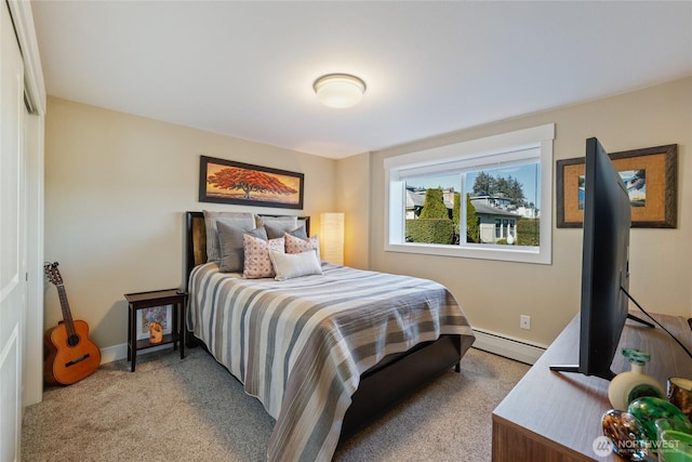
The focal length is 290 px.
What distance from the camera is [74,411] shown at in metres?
1.86

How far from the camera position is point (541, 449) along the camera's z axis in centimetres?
68

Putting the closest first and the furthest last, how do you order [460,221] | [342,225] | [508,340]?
[508,340], [460,221], [342,225]

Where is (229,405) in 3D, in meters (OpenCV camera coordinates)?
(-0.77, 1.15, 1.95)

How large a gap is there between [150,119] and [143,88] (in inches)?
27.0

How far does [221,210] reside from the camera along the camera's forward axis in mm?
3227

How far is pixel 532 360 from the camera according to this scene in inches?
101

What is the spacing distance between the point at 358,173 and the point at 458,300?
2.05 m

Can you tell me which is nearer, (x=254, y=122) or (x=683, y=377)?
(x=683, y=377)

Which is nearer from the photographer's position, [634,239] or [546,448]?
[546,448]

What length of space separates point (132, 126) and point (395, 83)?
236 cm

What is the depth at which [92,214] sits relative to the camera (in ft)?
8.14

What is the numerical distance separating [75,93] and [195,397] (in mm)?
2462

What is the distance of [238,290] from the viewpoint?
7.02 feet

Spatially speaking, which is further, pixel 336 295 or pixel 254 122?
pixel 254 122

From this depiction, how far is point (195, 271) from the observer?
9.22 feet

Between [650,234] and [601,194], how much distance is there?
75.7 inches

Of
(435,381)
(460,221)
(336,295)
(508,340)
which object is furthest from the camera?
(460,221)

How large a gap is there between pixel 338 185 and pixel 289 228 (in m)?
1.32

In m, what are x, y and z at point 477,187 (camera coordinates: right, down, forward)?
(1.40, -0.46, 3.13)

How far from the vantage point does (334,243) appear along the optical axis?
3.96m

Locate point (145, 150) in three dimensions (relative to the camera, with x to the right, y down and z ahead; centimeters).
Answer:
(-187, -75, 275)

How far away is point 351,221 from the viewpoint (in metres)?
4.09
